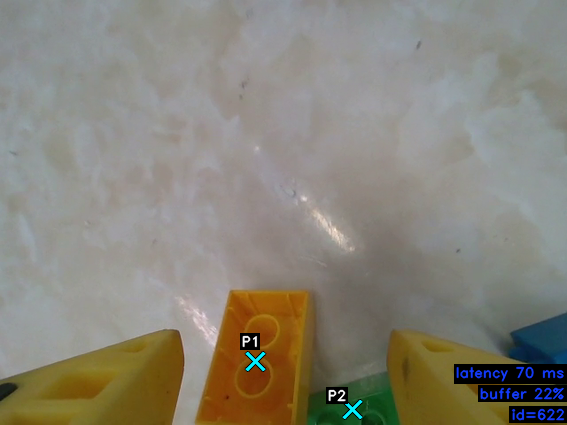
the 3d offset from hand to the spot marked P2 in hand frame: 0.9 inches to the right, 1.6 inches down and 0.4 inches forward in the gripper frame.
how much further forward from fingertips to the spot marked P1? 0.6 inches along the approach axis.
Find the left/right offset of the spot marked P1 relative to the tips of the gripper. It comes to 0.4 inches to the left.
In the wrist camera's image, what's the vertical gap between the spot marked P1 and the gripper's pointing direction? Around 0.9 inches down, I think.
